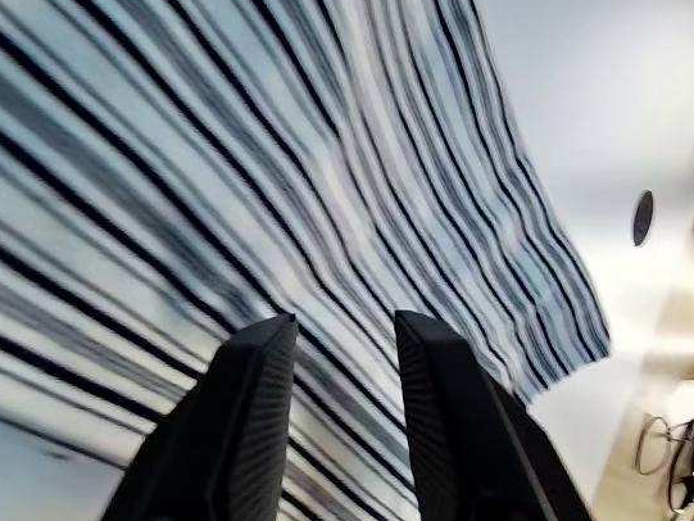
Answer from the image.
Operator: Compare the spot at column 198, row 329 with the spot at column 412, row 164: which one is closer to the camera?
Robot: the spot at column 198, row 329
Operator: How far back from the lens is the spot at column 48, row 159?
Robot: 10.0 centimeters
Operator: So is the spot at column 249, row 137 further from the camera than 20 centimeters, would you say? (Y/N)
Robot: N
Operator: Determine whether the spot at column 449, row 118 or the spot at column 160, row 430 is closer to the camera.
Robot: the spot at column 160, row 430
Operator: What distance separates the spot at column 48, row 159 from the spot at column 412, row 164?
Robot: 12.2 centimeters
Operator: What's the distance to the spot at column 168, row 341 from the camera position?
Robot: 11.9 centimeters
Operator: how far apart the spot at column 249, row 137 and the spot at column 449, row 118
Robot: 9.2 centimeters
